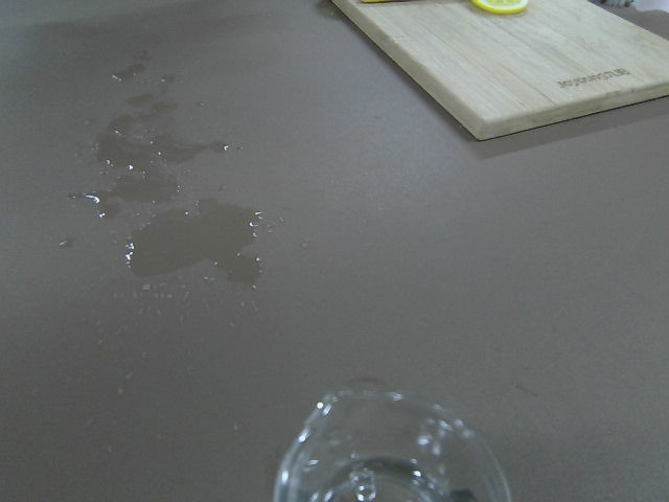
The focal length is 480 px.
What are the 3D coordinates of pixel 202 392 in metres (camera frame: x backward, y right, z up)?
(-0.217, -0.060, -0.064)

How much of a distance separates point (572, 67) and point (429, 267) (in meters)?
0.252

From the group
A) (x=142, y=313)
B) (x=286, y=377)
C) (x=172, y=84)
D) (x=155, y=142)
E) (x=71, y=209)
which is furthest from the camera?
(x=172, y=84)

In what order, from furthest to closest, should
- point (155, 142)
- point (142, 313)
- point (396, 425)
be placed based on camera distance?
point (155, 142) > point (142, 313) > point (396, 425)

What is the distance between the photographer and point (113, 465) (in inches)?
7.64

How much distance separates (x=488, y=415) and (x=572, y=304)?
8.3 centimetres

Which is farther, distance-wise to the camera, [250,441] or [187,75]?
[187,75]

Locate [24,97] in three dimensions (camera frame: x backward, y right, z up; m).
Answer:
(-0.393, -0.254, 0.124)

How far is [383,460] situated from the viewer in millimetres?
187

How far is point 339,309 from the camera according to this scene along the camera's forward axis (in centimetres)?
25.0

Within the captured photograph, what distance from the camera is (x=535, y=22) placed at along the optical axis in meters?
0.465

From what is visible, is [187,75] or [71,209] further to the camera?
[187,75]

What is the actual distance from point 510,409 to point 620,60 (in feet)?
1.141

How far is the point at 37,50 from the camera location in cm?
45.4

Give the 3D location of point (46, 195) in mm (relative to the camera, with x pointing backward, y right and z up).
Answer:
(-310, -186, 35)

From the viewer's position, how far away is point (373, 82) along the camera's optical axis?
1.367 ft

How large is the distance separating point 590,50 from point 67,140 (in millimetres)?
435

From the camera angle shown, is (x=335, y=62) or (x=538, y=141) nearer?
(x=538, y=141)

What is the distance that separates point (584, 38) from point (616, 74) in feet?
0.234

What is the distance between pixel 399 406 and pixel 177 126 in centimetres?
27.0

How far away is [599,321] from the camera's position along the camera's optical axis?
24.5cm

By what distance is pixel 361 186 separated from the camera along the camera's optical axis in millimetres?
319

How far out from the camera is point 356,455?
18.9cm
